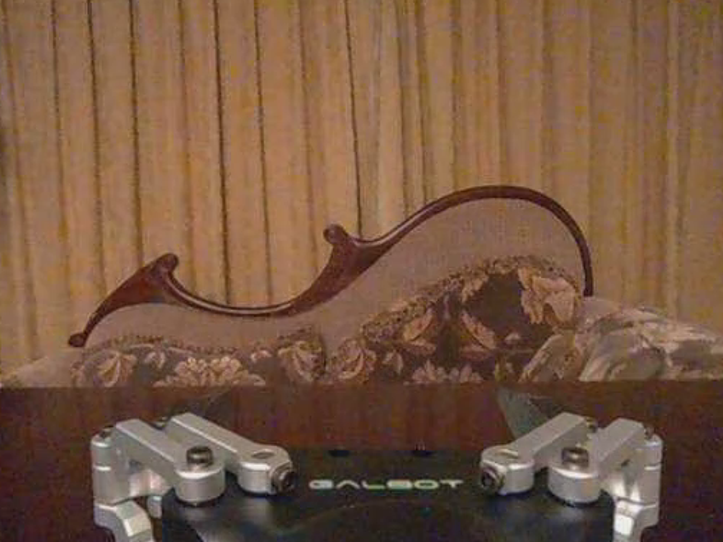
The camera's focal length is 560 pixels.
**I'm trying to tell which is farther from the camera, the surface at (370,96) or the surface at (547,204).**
surface at (370,96)

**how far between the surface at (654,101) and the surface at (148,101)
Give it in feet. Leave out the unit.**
6.7

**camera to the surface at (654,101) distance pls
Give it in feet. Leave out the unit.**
7.5

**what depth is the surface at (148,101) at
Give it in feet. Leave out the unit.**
7.4

